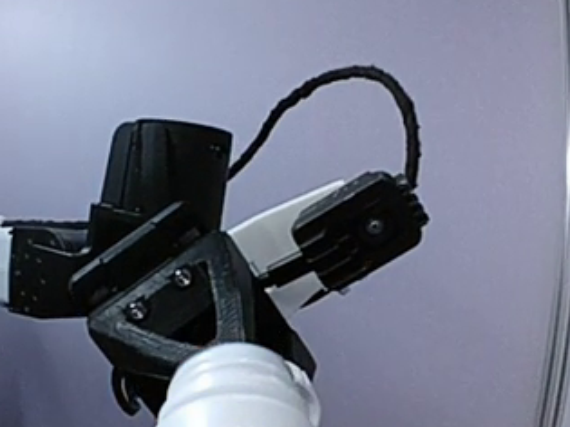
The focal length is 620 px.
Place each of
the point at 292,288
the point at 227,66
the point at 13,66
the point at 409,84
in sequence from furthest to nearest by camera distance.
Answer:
1. the point at 409,84
2. the point at 227,66
3. the point at 13,66
4. the point at 292,288

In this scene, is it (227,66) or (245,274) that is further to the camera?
(227,66)

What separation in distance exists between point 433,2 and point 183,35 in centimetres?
35.6

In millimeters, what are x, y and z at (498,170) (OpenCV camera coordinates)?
(306, -60, 844)

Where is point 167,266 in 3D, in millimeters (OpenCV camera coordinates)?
(-45, 20, 232)

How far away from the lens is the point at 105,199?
13.71 inches

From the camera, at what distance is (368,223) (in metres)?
0.258

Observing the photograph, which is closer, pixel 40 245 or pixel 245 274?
pixel 245 274

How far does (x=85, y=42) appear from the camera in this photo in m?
0.687

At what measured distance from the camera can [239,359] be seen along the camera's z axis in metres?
0.113

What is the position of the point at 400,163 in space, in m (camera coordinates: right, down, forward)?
(0.152, -0.065, 0.796)

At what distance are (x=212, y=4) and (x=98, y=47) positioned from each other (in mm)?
151

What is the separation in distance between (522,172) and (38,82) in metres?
0.669

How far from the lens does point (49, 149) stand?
0.674 meters

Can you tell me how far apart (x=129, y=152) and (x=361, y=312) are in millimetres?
517

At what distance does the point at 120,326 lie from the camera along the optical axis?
0.213 metres

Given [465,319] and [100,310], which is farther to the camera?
[465,319]

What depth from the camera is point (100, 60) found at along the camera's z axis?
69.1 cm

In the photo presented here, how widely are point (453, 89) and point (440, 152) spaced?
93 millimetres

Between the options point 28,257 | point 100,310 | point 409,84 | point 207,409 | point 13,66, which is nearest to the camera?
point 207,409

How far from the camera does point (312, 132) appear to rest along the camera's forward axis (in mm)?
762

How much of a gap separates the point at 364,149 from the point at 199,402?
699 mm

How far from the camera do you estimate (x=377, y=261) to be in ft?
0.861
